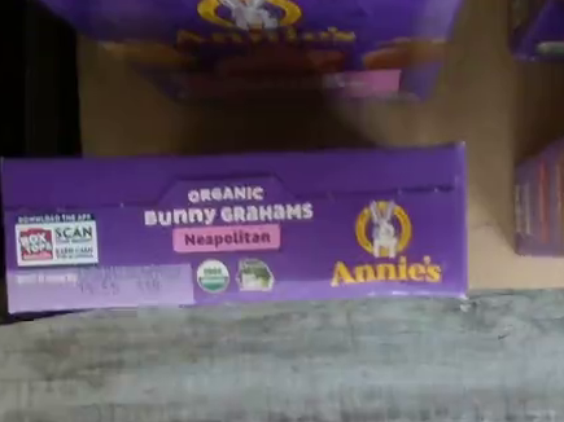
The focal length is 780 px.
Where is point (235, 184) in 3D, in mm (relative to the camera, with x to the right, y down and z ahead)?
(-13, -8, 226)

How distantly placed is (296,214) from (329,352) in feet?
0.929

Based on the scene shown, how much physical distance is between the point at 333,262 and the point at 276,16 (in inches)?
3.69

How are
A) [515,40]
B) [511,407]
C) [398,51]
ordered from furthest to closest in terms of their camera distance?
[511,407] → [515,40] → [398,51]

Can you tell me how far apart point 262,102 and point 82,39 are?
11.7cm

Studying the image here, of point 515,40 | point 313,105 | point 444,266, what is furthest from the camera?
point 313,105

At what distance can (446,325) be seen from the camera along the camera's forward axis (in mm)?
482

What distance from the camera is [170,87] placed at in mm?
378

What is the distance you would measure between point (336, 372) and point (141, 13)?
28.9 centimetres

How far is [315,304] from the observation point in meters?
0.495

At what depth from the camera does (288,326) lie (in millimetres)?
496

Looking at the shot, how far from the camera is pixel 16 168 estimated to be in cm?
23.6

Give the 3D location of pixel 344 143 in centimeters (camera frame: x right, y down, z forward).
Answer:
(3.4, -3.7, 42.8)

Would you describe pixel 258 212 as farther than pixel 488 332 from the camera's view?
No

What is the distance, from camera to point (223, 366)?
0.501 meters

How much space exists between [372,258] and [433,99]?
0.220 metres

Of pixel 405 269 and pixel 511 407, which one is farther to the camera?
pixel 511 407

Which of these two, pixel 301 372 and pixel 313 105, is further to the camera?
pixel 301 372

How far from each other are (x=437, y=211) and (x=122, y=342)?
33.9 cm

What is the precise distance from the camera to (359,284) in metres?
0.222

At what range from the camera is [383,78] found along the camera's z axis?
0.356 m

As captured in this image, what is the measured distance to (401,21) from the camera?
0.892ft

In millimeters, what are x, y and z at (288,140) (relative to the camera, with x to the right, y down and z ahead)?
(4, -39, 434)
